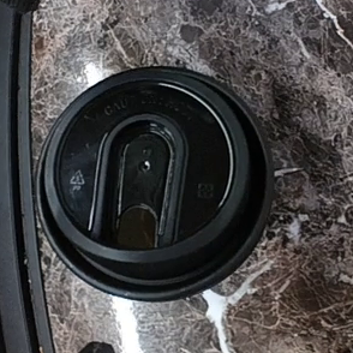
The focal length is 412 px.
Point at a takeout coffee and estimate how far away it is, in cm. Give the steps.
Location: (152, 179)
Edge pixels: (39, 184), (273, 184)
Span in pixels = 273 - 39 = 234 px
True span ≈ 8.4 cm
Distance from the camera = focal length · true span / span in pixels = 412 · 8.4 / 234 = 14.8 cm
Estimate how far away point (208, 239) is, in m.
0.13
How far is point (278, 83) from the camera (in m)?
0.28
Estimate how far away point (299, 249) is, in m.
0.24
